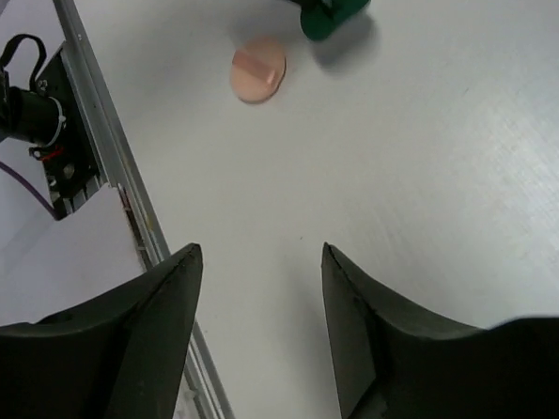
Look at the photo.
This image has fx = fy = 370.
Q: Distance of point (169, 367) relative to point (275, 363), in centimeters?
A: Approx. 21.5 centimeters
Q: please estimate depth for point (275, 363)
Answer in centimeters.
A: Approx. 30.3 centimeters
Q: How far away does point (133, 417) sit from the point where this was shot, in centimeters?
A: Approx. 8.1 centimeters
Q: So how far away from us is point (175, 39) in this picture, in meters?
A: Approx. 0.401 meters
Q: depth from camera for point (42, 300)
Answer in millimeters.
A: Approx. 478 millimeters
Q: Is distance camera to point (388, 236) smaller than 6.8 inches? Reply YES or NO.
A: NO
